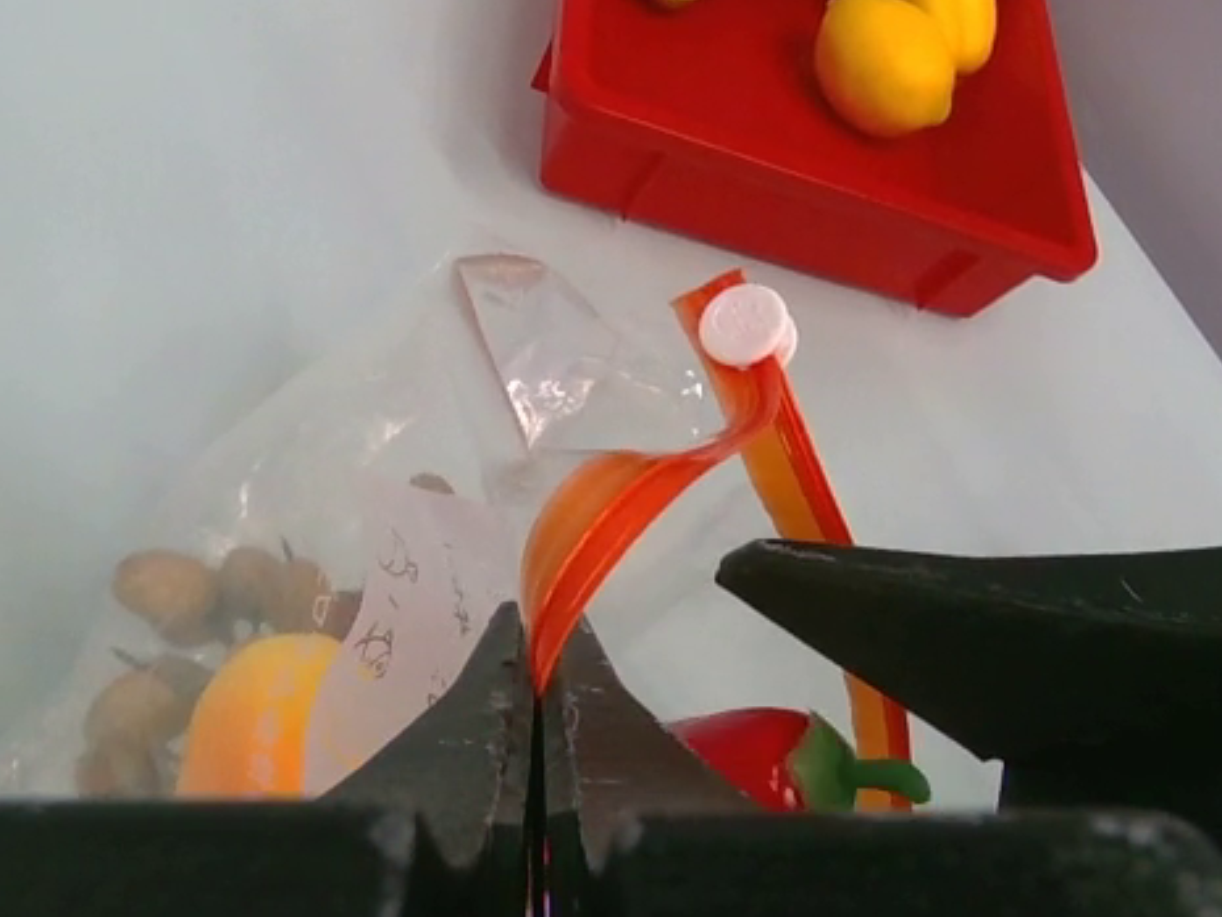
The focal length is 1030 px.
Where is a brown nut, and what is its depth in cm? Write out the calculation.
Position in the image: (164, 587)
Edge pixels: (116, 597), (216, 597)
Size in the image = 216 - 116 = 100 px
Real size ~ 3.5 cm
Depth = focal length * real size / size in the image = 1030 * 3.5 / 100 = 36.0 cm
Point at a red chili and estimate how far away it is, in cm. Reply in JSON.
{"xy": [784, 758], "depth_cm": 21.9}
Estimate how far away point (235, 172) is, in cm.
44.2
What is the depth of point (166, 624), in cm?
33.6
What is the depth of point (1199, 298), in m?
0.68
